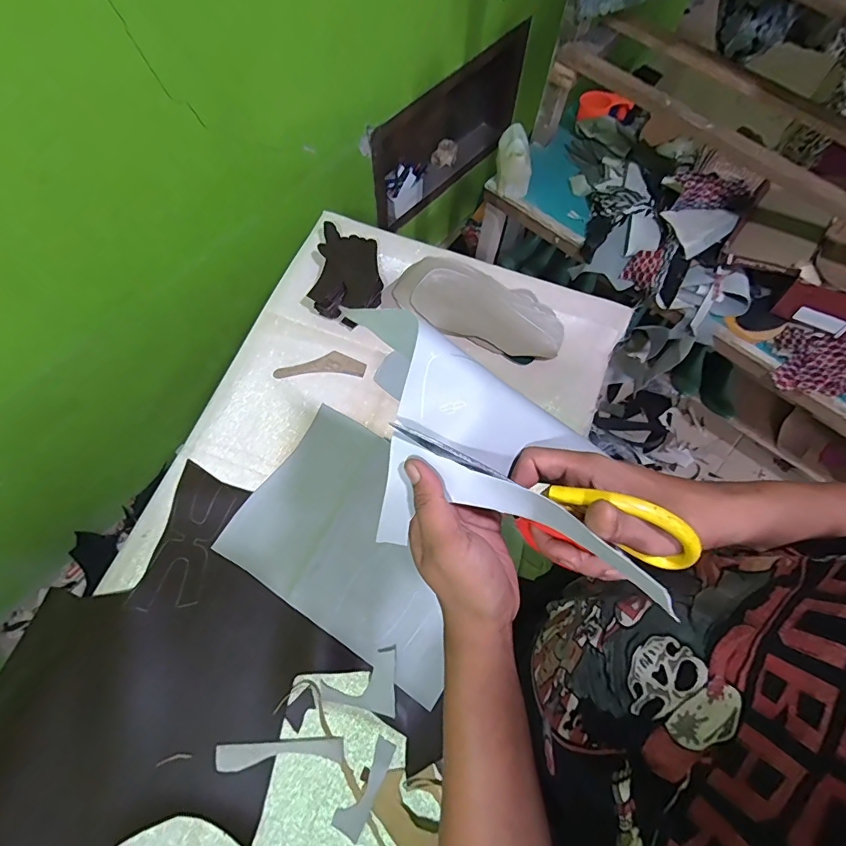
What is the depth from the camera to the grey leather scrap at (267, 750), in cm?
61.1
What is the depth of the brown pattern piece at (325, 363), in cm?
81.2
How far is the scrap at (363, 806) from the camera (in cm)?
60.1
